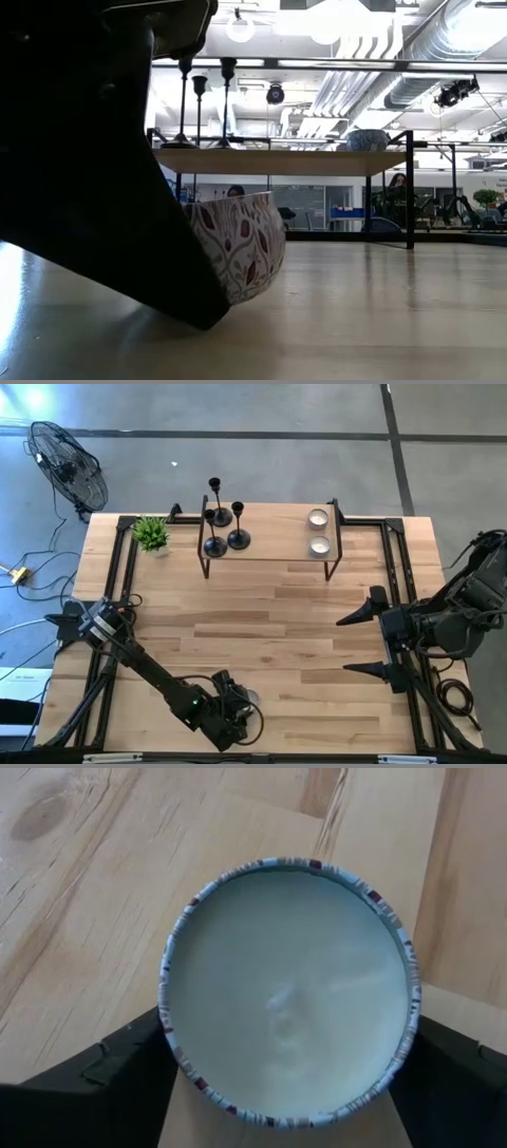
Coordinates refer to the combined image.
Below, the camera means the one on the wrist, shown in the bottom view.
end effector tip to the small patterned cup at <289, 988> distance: 0.026 metres.
